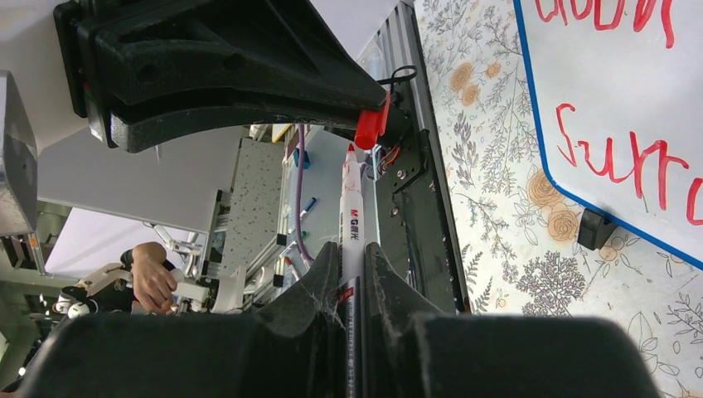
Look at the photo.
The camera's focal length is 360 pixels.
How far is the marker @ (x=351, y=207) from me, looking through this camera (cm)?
15.0 centimeters
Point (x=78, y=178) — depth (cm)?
199.6 centimeters
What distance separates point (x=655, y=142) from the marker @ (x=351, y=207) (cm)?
17.0 centimeters
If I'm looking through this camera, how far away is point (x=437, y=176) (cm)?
47.9 centimeters
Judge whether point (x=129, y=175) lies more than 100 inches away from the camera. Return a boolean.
False
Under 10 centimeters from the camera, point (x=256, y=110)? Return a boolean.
False
